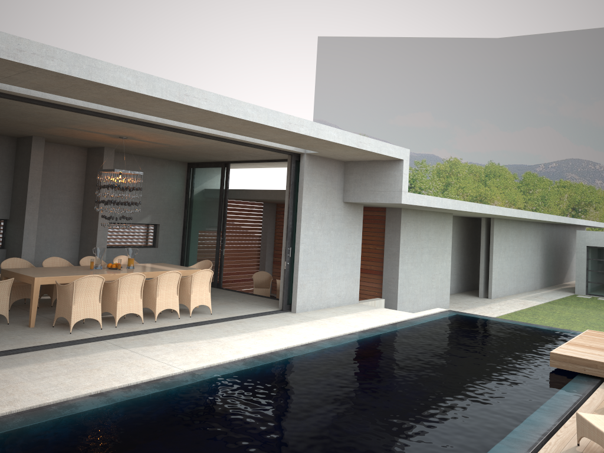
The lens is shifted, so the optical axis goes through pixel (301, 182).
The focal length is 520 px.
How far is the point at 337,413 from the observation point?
206 inches

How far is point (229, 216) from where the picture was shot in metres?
16.2

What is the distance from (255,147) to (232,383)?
4955 mm

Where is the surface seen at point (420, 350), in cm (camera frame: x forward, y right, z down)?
(806, 183, 260)

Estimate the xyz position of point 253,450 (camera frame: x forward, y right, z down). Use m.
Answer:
(4.32, -0.40, 2.22)

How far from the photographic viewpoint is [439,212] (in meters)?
15.7

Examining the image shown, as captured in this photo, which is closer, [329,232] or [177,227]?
[329,232]

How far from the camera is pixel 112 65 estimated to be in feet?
19.0

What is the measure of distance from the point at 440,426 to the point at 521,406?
1.31 metres

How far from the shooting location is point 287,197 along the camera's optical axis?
1098 cm

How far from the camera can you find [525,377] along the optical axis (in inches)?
273

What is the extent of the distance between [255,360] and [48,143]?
24.5 ft

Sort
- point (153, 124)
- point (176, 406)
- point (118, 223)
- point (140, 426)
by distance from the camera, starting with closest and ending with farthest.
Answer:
point (140, 426)
point (176, 406)
point (153, 124)
point (118, 223)

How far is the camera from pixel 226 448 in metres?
4.31

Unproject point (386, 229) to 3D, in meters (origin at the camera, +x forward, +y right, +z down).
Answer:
(14.15, 2.28, 1.28)

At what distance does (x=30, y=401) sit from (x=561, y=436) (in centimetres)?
511

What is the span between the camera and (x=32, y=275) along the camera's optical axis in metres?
8.23

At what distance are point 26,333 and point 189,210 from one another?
6867 millimetres

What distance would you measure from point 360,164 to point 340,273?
2.51 meters

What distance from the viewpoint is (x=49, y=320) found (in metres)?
8.49

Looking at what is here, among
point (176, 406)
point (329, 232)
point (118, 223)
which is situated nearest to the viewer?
point (176, 406)

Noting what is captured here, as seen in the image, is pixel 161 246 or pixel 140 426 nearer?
pixel 140 426
